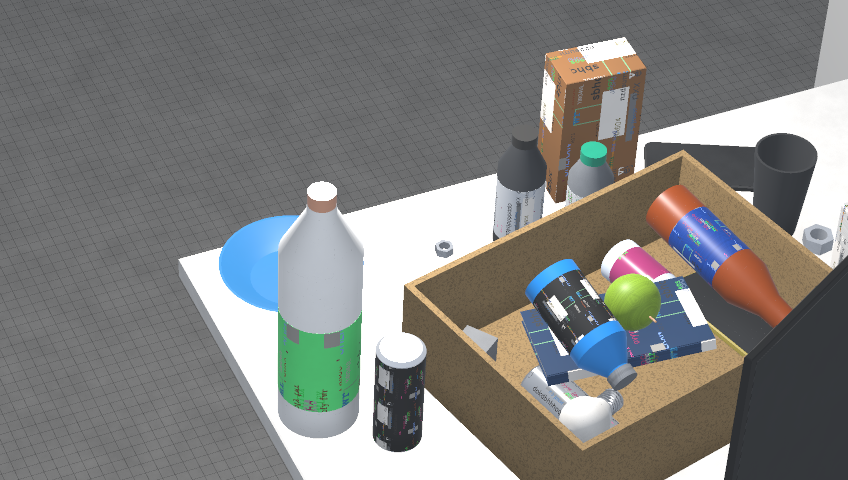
What's the depth of point (740, 235) in this frame, in meters? Leave out the unit. 2.98
From the camera, how far is the nut at (822, 238), in meters? Leave out the unit. 3.09
distance camera point (607, 299)
In meters, please. Leave out the unit. 2.82
